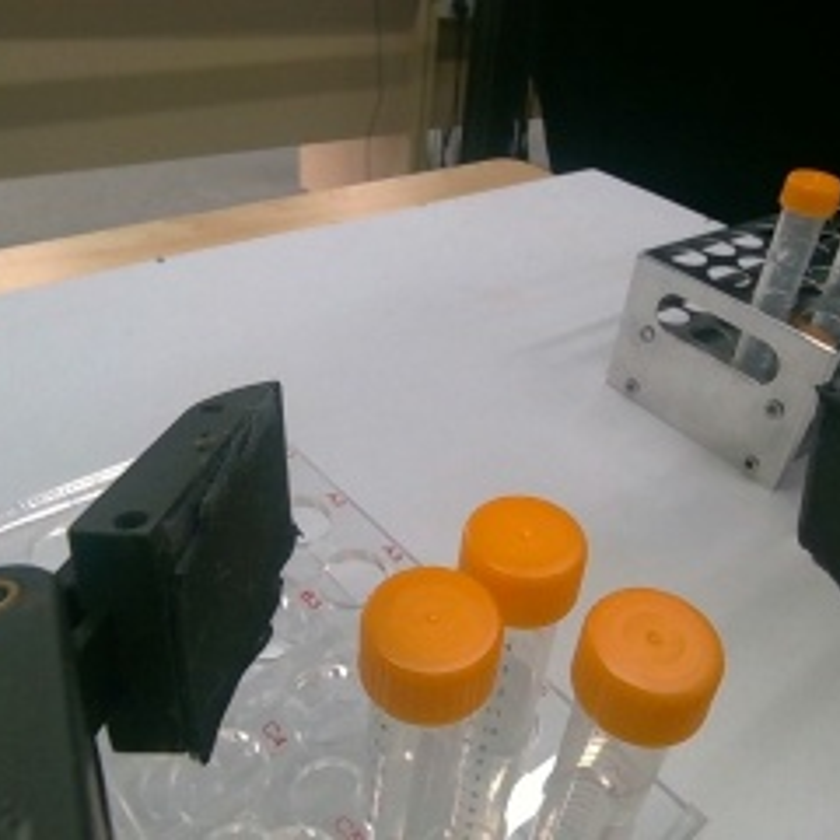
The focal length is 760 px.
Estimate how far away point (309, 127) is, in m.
1.72
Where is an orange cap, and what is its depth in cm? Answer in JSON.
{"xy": [645, 659], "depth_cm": 10.7}
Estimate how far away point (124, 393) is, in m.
0.34
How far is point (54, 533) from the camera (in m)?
0.18
